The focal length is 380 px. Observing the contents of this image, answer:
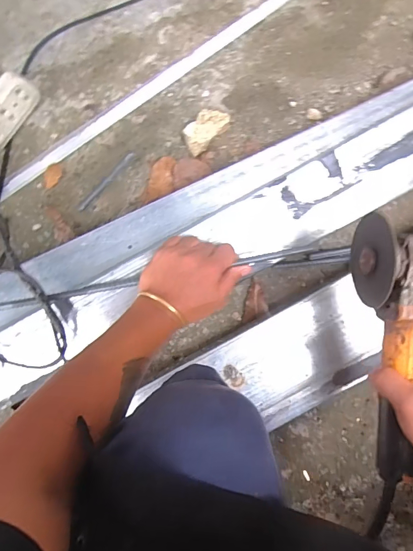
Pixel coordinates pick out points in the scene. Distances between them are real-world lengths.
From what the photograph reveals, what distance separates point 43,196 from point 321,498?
66.9cm

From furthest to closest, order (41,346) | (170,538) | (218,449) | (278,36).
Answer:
(278,36), (41,346), (218,449), (170,538)

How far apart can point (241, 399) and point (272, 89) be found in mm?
526

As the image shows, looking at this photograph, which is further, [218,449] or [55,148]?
[55,148]

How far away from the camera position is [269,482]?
0.301 meters

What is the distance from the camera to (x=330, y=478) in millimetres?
627

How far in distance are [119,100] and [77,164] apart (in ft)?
0.425

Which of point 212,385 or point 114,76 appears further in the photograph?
point 114,76

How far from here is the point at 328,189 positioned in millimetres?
580

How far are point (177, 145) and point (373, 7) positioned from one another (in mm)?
407

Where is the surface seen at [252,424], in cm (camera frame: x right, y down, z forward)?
(3.8, 12.1, 31.3)

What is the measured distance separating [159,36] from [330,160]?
1.178 feet

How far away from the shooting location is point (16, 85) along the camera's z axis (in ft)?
1.834

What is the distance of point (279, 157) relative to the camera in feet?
1.886

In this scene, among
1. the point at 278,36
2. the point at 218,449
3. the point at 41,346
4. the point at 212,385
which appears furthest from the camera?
the point at 278,36

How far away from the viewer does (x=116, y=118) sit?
0.631 meters

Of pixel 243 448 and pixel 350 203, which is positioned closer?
pixel 243 448

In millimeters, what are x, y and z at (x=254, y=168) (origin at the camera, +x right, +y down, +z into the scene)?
(71, -160, 576)

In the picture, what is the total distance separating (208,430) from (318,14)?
0.675 metres

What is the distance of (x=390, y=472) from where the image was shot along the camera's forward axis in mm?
419

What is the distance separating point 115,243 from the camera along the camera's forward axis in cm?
56.6

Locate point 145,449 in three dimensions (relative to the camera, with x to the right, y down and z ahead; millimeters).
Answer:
(-45, 128, 282)

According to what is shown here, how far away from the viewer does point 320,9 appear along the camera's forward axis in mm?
635
